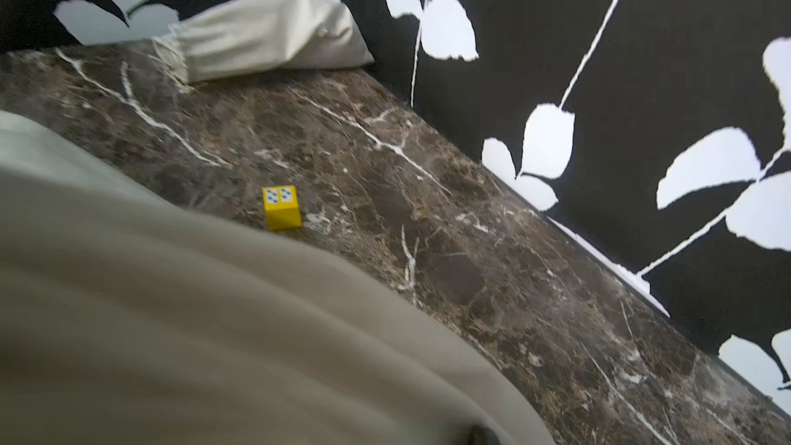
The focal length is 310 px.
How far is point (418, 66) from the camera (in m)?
0.491
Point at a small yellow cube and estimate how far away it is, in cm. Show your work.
Pixel: (281, 207)
Endpoints: (265, 210), (298, 205)
Span in pixels = sqrt((298 - 265)**2 + (210 - 205)**2) = 33 px
True span ~ 3.1 cm
Distance from the camera = focal length * true span / span in pixels = 310 * 3.1 / 33 = 29.1 cm
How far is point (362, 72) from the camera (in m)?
0.522
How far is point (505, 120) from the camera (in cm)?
43.5
